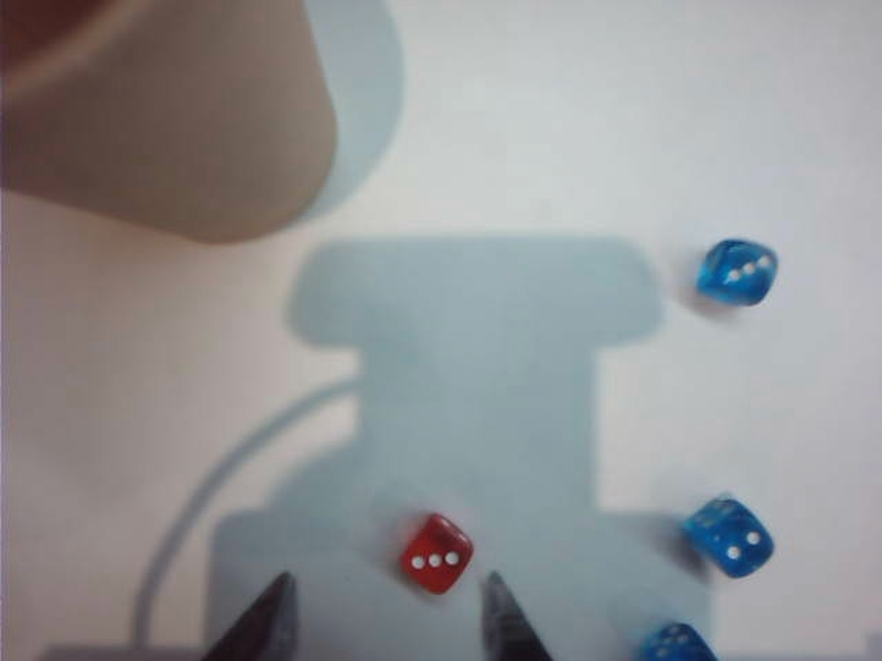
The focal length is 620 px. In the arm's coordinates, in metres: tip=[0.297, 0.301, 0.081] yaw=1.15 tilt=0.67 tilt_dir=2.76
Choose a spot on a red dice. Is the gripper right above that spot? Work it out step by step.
Red dice: at (436, 557)
Spot straight below the gripper: (414, 523)
Error right in the image: about 0.005 m
Error up in the image: about -0.006 m
Image right, in the arm's axes = (cos(yaw), sin(yaw)) = (cos(1.15), sin(1.15)) = (0.408, 0.913)
Image up, in the arm's axes = (-sin(yaw), cos(yaw)) = (-0.913, 0.408)
Move = error right * image right + error up * image up = 0.005 * (0.408, 0.913) + (-0.006) * (-0.913, 0.408) = (0.008, 0.002) m
Goal = tip + move = (0.297, 0.301) + (0.008, 0.002) = (0.305, 0.303) m
Distance to move = sqrt(0.008^2 + 0.002^2) = 0.008 m
Lined up (within 0.02 m)? 0.008 < 0.02, so yes
